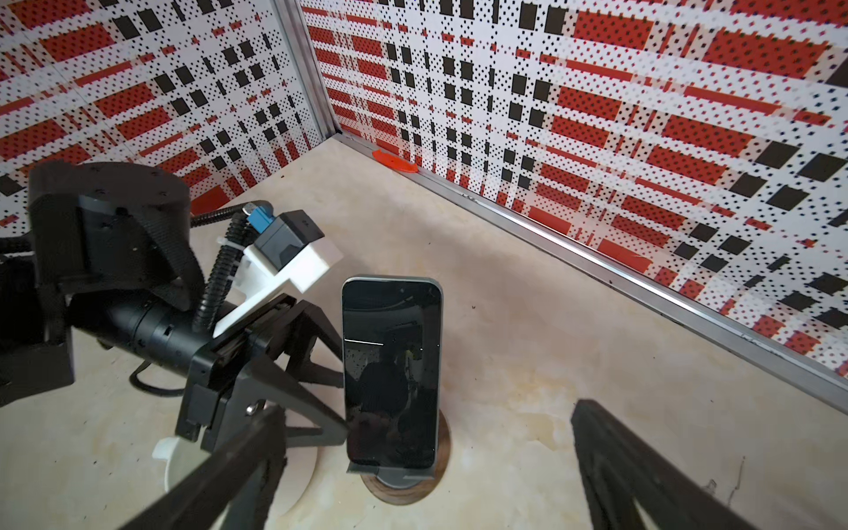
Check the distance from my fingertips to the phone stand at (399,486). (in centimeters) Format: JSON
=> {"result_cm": 23.1}
